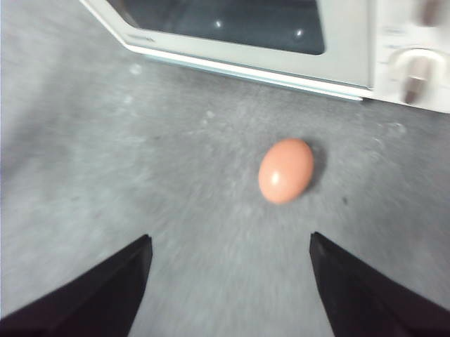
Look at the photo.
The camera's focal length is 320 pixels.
For a 90 millimetres opening, is the egg narrow enough? Answer in JSON.
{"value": true}
In this picture, how far from the camera is the egg (mm)? Answer in JSON.
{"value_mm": 264}
